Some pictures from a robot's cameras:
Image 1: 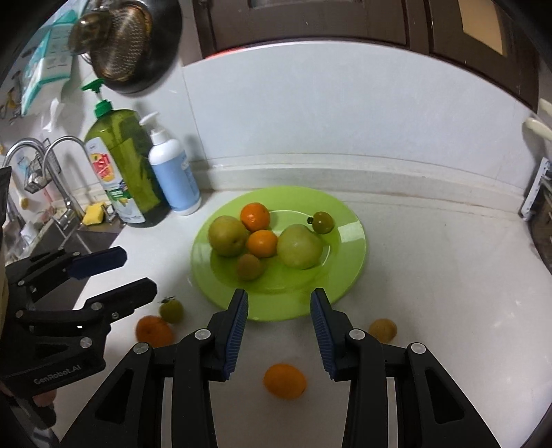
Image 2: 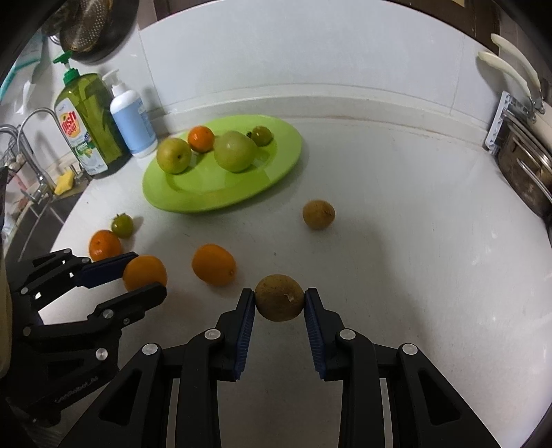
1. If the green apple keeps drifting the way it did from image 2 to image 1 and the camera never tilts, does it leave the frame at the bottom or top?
bottom
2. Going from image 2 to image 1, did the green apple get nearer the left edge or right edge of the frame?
right edge
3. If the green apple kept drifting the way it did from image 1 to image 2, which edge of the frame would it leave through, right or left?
left
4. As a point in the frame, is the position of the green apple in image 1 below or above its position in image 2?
below
